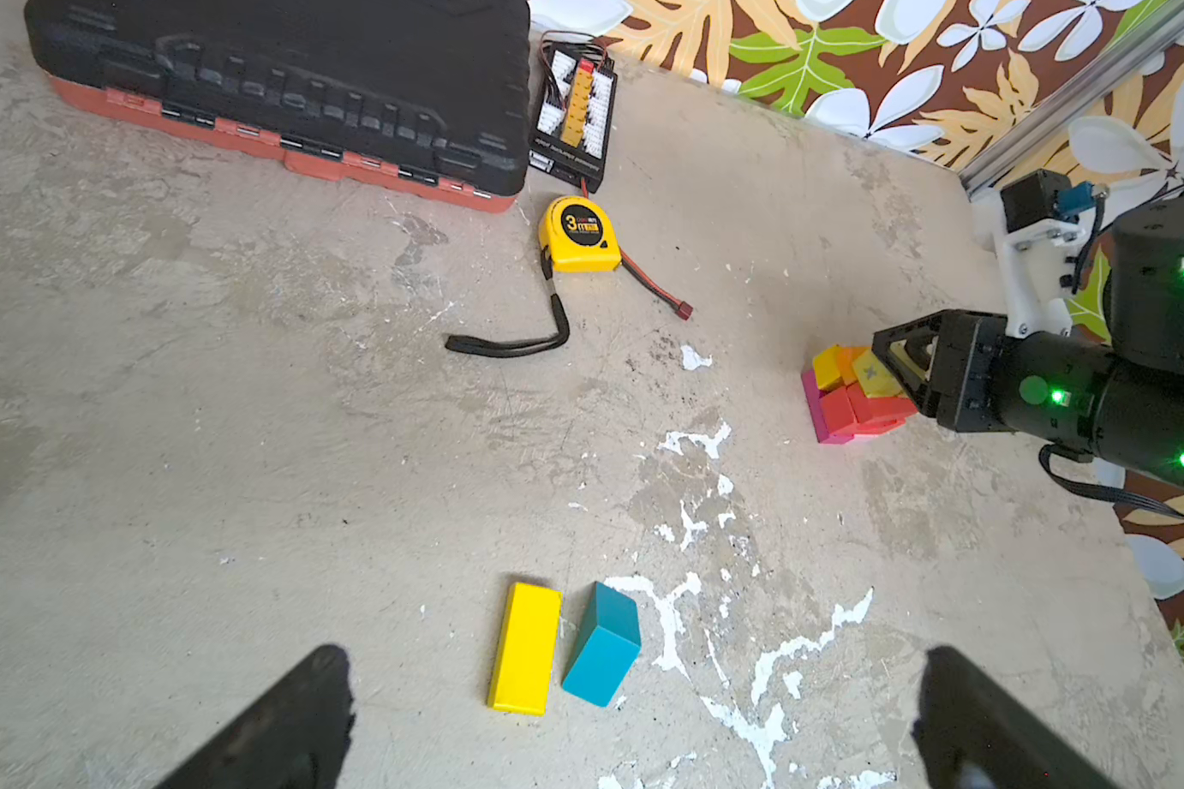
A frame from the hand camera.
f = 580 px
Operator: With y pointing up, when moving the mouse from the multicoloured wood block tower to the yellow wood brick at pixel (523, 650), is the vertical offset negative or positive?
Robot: negative
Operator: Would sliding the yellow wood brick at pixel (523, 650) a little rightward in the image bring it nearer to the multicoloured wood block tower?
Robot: yes
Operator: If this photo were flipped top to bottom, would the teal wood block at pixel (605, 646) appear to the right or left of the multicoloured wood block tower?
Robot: left
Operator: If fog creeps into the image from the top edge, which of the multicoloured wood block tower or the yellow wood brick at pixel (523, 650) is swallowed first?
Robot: the multicoloured wood block tower
